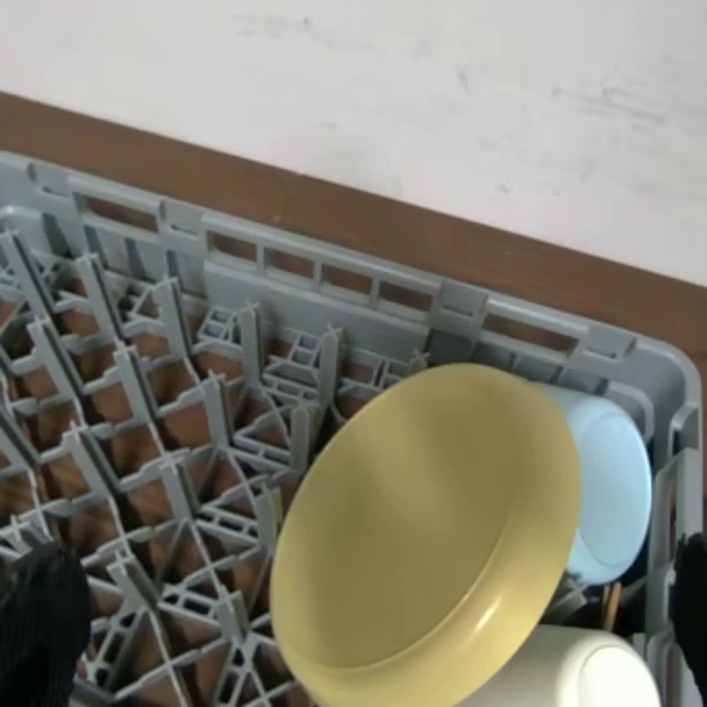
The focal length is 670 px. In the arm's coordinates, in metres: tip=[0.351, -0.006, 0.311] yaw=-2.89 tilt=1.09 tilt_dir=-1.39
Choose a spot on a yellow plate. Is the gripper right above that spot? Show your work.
Yellow plate: at (425, 539)
Going straight down, the gripper lands: below the picture
Error right in the picture ≈ 0.052 m
Error up in the picture ≈ 0.073 m
Picture right, in the arm's axes = (cos(yaw), sin(yaw)) = (cos(-2.89), sin(-2.89)) = (-0.969, -0.249)
Picture up, in the arm's axes = (-sin(yaw), cos(yaw)) = (0.249, -0.969)
Move = error right · picture right + error up · picture up = 0.052 · (-0.969, -0.249) + 0.073 · (0.249, -0.969) = (-0.032, -0.084) m
Target = tip + move = (0.351, -0.006) + (-0.032, -0.084) = (0.319, -0.090) m
Length of the move = √((-0.032)² + (-0.084)²) = 0.090 m
Lined up (within 0.02 m)? 0.090 ≥ 0.02, so no
